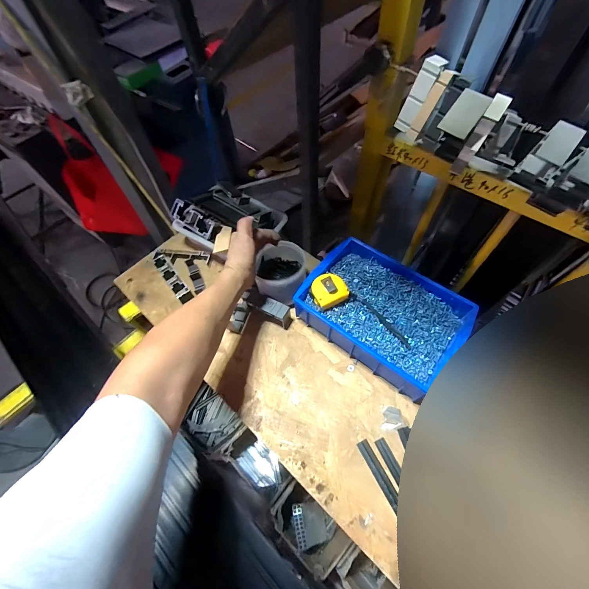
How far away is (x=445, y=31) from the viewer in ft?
1.41

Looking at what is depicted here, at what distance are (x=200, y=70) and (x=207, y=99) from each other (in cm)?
4.7

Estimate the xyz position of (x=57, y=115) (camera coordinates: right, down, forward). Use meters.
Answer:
(-0.904, -0.682, 1.099)

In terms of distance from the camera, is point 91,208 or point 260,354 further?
point 91,208

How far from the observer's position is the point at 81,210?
1233mm

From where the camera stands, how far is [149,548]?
9.07 inches

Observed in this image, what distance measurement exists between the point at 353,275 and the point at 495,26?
42.1 cm

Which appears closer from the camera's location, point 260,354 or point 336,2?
point 260,354

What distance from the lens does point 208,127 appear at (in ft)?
2.03

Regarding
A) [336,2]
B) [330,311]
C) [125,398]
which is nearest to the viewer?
[125,398]

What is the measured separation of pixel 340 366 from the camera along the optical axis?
576 millimetres

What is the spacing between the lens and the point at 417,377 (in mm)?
498

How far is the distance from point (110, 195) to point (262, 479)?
1.34 m

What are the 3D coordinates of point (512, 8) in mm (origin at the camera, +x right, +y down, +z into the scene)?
(287, -377, 380)

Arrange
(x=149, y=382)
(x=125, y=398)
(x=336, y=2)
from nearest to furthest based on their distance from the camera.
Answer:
(x=125, y=398)
(x=149, y=382)
(x=336, y=2)

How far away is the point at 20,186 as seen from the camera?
1996 millimetres

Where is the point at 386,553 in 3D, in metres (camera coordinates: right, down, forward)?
(0.137, 0.388, 0.431)

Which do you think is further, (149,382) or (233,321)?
(233,321)

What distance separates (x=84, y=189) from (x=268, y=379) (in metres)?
1.22

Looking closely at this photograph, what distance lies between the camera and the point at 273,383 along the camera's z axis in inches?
22.18

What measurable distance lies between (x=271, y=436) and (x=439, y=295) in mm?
422

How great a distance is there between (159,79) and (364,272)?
107.5 centimetres

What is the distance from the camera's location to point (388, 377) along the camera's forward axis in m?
0.54
